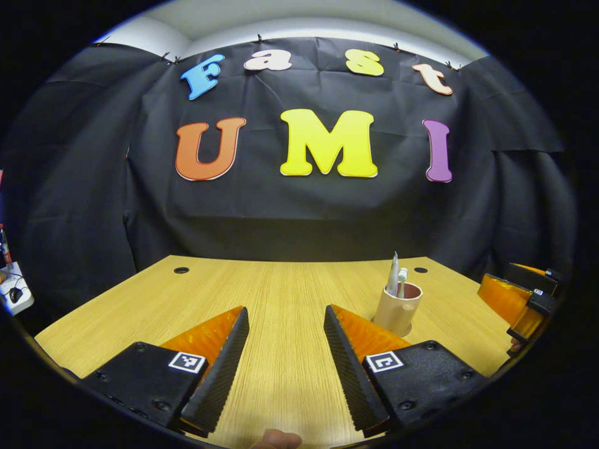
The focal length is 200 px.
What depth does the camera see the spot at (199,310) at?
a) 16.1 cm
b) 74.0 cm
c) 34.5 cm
c)
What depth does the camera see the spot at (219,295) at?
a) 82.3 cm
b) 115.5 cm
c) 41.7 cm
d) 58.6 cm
c)
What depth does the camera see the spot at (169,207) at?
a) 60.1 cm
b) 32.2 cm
a)
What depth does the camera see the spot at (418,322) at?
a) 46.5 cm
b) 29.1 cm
b)
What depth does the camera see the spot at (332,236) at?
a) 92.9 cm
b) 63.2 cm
b)
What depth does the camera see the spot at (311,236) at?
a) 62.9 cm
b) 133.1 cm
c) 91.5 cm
a)
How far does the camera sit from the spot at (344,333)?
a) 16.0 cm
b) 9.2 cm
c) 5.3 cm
b)
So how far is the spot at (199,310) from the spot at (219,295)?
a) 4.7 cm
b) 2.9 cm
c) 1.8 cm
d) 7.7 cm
d)
